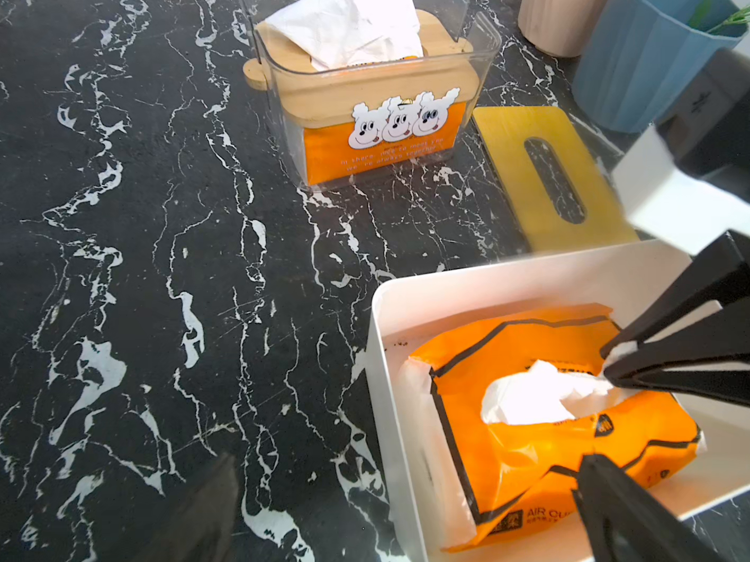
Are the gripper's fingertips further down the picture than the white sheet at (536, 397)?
yes
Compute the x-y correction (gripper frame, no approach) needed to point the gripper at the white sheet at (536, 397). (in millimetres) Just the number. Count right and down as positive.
58, 35
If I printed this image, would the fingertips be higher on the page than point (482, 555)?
yes
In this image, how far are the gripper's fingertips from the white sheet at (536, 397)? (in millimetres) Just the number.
90
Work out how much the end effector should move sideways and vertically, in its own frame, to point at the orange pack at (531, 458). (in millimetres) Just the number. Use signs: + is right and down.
53, 51
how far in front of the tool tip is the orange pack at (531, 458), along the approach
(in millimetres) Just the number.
43
